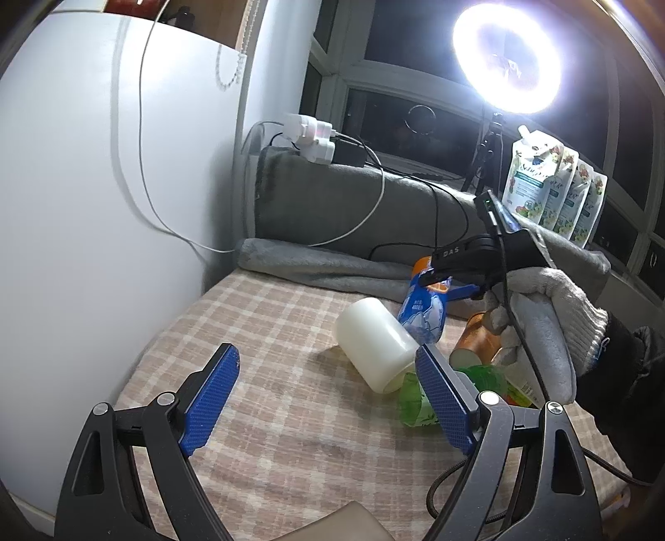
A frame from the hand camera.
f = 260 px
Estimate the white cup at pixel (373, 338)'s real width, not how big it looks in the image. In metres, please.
~0.068 metres.
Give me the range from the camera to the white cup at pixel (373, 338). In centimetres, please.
~26.1 centimetres.
